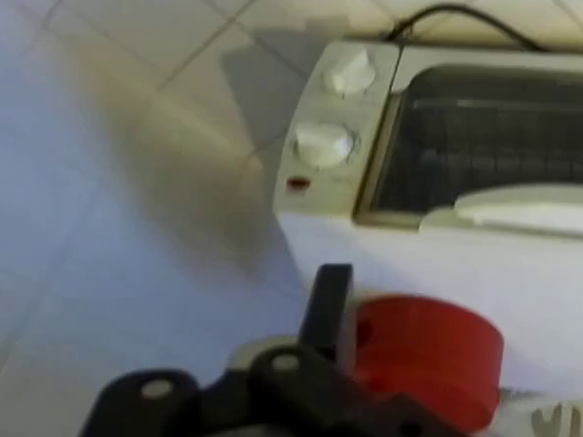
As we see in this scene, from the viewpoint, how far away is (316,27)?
59.8 centimetres

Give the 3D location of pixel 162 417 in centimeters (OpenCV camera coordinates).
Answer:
(-1.7, 2.7, 10.5)

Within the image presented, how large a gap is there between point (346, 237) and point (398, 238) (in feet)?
0.116

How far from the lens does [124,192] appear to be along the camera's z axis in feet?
2.306

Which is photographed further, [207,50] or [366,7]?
[207,50]

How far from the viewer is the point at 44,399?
0.609 meters

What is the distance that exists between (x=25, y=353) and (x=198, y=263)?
0.571 feet

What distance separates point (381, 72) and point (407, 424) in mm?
460

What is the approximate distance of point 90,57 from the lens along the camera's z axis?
2.304 ft

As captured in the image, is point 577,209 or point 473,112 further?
point 473,112

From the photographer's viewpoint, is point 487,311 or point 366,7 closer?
point 487,311

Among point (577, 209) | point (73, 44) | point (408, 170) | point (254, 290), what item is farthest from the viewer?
point (254, 290)

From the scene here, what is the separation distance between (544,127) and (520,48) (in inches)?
3.52

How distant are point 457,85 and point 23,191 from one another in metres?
0.373

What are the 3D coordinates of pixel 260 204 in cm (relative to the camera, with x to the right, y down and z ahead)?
(-3.0, -1.5, 78.4)

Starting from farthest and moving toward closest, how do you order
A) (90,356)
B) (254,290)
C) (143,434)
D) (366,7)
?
(254,290)
(90,356)
(366,7)
(143,434)

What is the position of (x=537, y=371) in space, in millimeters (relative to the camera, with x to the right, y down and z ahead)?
(196, 124, 562)

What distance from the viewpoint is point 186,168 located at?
2.454ft

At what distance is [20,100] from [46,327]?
19.9 cm

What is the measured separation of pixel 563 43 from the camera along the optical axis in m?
0.530

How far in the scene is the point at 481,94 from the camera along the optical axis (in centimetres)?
51.1

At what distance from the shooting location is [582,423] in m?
0.953

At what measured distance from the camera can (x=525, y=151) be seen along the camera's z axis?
0.499 meters
